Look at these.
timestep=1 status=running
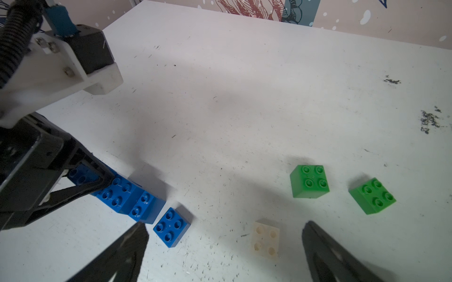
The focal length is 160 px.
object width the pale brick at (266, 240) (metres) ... 0.03
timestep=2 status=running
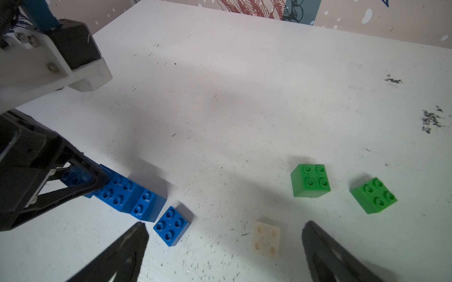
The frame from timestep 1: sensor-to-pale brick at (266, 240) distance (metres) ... 0.18
